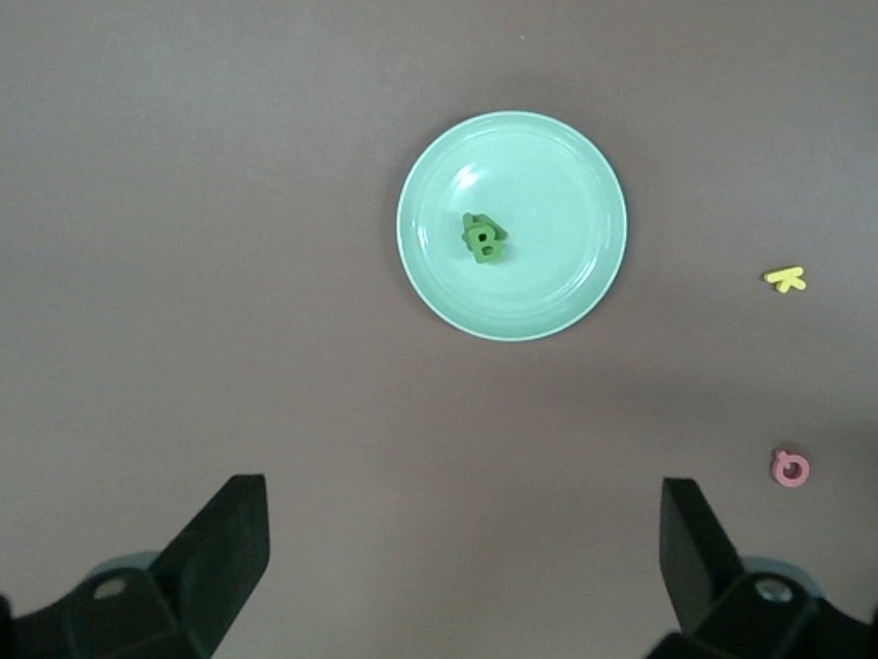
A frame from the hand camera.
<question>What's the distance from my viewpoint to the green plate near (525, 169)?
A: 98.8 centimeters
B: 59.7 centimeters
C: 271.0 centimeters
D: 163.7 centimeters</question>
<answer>B</answer>
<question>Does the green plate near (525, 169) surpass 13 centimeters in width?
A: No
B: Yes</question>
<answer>B</answer>
